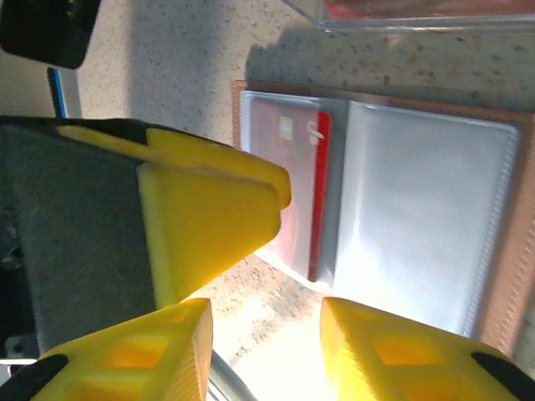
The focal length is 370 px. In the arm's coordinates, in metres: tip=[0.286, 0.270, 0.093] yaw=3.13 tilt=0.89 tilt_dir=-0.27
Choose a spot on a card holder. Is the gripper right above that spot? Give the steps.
Card holder: pixel (428, 223)
Going straight down, the gripper lands at: (412, 238)
Gap right in the image ~ 0.005 m
Gap up in the image ~ 0.007 m
Image right, in the arm's axes = (cos(yaw), sin(yaw)) = (cos(3.13), sin(3.13)) = (-1.000, 0.012)
Image up, in the arm's axes = (-sin(yaw), cos(yaw)) = (-0.012, -1.000)
Move = gap right * image right + gap up * image up = 0.005 * (-1.000, 0.012) + 0.007 * (-0.012, -1.000) = (-0.005, -0.007) m
Goal = tip + move = (0.286, 0.270) + (-0.005, -0.007) = (0.281, 0.263) m
Length of the move = sqrt((-0.005)**2 + (-0.007)**2) = 0.009 m
Lined up (within 0.02 m)? 0.009 < 0.02, so yes
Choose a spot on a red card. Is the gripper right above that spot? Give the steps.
Red card: pixel (320, 194)
Going straight down, the gripper lands at: (412, 238)
Gap right in the image ~ -0.044 m
Gap up in the image ~ 0.007 m
Image right, in the arm's axes = (cos(yaw), sin(yaw)) = (cos(3.13), sin(3.13)) = (-1.000, 0.012)
Image up, in the arm's axes = (-sin(yaw), cos(yaw)) = (-0.012, -1.000)
Move = gap right * image right + gap up * image up = -0.044 * (-1.000, 0.012) + 0.007 * (-0.012, -1.000) = (0.044, -0.008) m
Goal = tip + move = (0.286, 0.270) + (0.044, -0.008) = (0.330, 0.262) m
Length of the move = sqrt(0.044**2 + (-0.008)**2) = 0.045 m
Lined up (within 0.02 m)? 0.045 >= 0.02, so no
